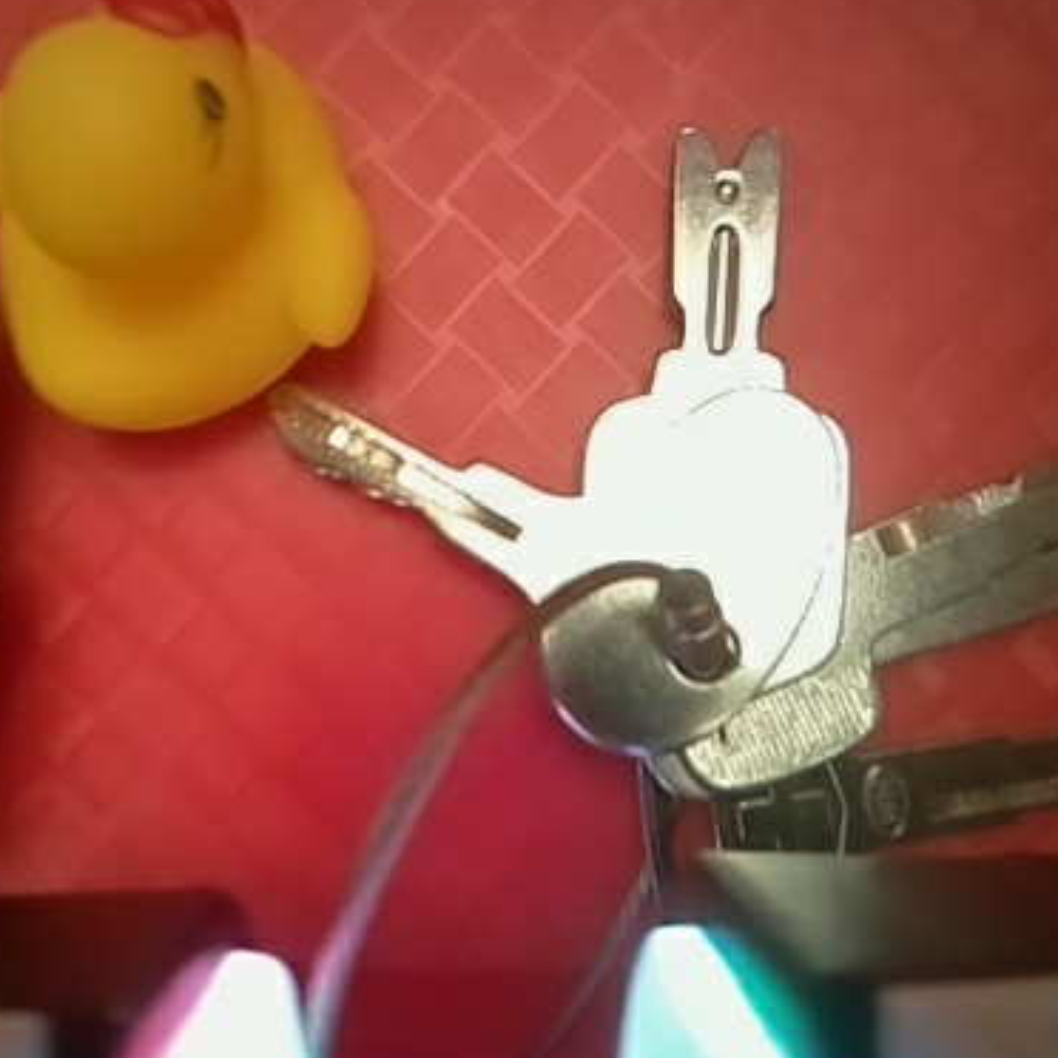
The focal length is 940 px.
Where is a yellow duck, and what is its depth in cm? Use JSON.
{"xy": [152, 157], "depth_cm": 6.2}
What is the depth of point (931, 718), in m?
0.086
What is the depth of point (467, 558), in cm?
8.8
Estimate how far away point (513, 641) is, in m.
0.087
